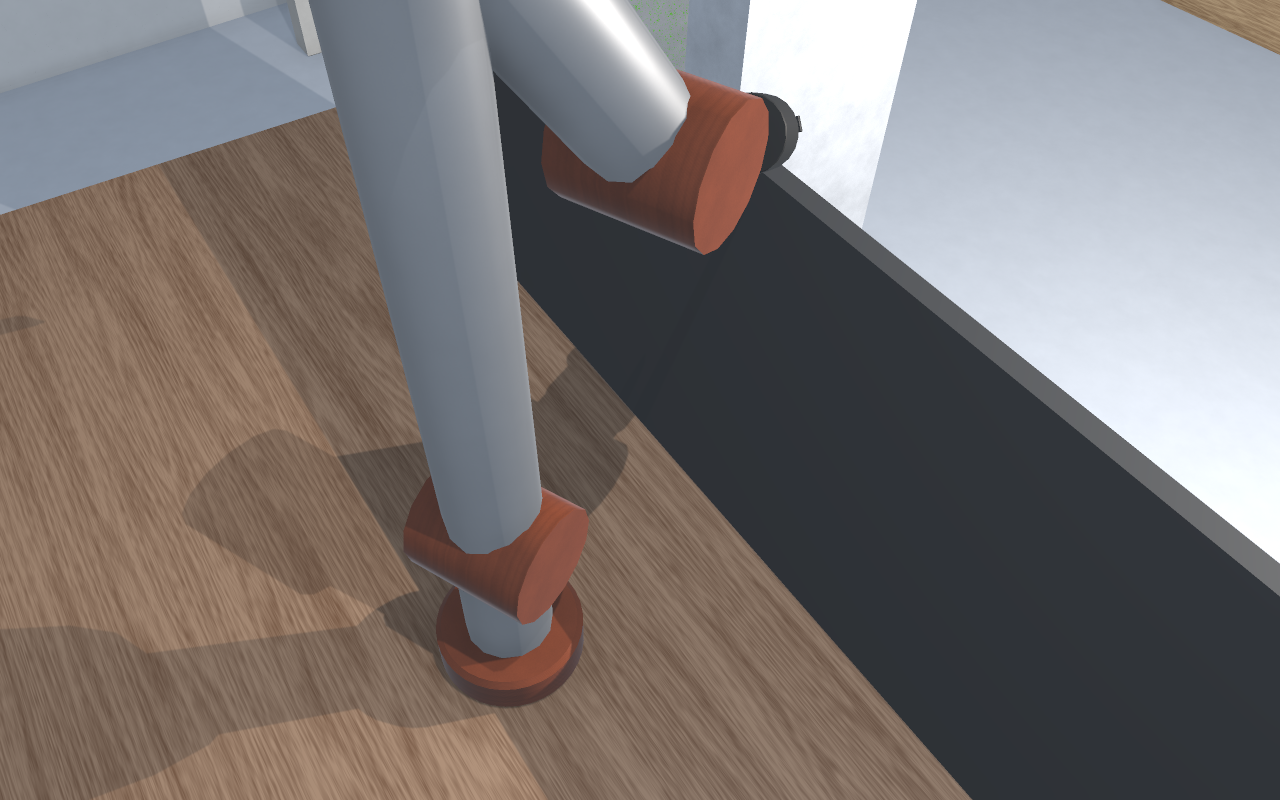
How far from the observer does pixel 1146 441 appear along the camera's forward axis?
2.011 m

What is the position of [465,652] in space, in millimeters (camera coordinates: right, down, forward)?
(-124, 180, 726)

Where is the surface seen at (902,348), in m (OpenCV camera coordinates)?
(0.200, -0.039, 0.778)

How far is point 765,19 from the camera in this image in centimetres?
123.4

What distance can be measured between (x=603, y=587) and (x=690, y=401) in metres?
0.369

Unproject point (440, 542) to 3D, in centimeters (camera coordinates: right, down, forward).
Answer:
(-12.3, 8.8, 63.2)

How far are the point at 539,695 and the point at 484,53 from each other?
0.488 metres

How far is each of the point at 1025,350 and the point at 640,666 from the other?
1.656 m

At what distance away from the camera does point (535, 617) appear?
0.656 m

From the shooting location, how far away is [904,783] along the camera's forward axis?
707 millimetres

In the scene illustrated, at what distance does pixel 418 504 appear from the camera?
2.089 ft

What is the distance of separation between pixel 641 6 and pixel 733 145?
83.26 inches

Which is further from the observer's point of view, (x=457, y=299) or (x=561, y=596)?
(x=561, y=596)

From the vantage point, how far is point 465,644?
73.0 cm

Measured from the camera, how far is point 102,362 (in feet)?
3.103

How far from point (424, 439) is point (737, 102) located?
240 mm

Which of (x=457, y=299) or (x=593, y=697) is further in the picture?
(x=593, y=697)

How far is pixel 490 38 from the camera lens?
0.392 metres

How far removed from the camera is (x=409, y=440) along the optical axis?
0.895m

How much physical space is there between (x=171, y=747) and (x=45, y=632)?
0.148m

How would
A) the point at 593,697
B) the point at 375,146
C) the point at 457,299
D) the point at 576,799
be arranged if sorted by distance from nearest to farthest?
the point at 375,146
the point at 457,299
the point at 576,799
the point at 593,697

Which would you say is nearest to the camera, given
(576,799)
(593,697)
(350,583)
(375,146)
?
(375,146)
